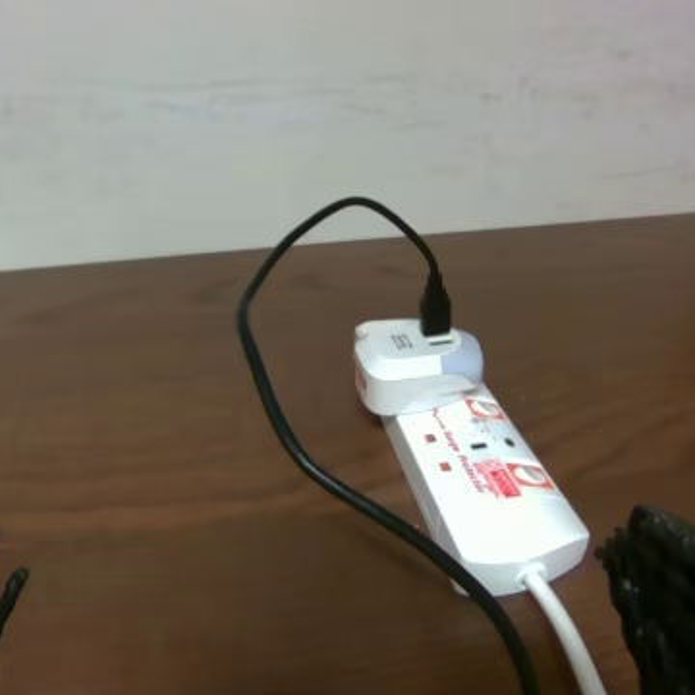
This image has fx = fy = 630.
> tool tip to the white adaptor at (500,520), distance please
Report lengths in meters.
0.214 m
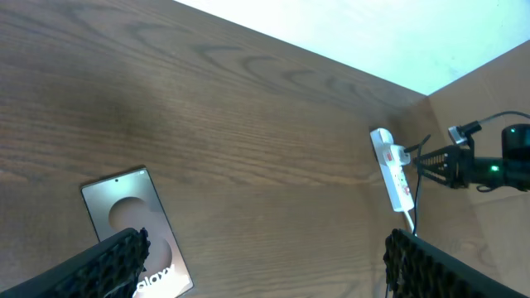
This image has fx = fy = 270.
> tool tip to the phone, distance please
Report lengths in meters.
0.284 m
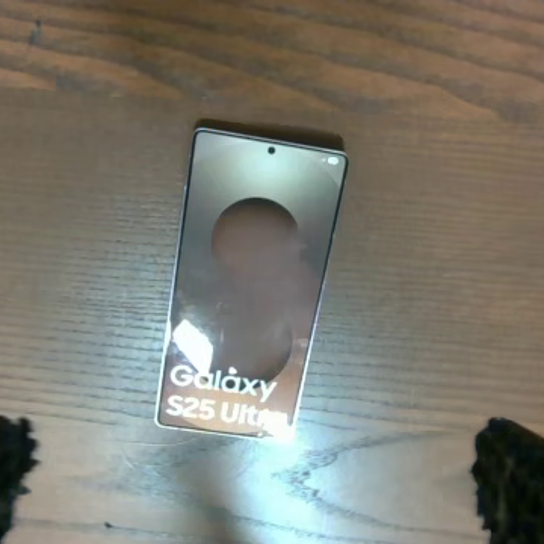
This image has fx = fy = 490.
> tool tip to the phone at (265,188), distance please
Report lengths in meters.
0.162 m
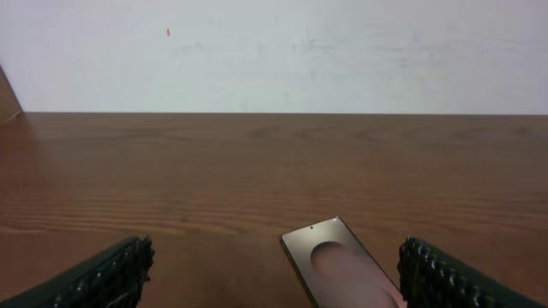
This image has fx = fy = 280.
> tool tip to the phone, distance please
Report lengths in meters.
0.195 m
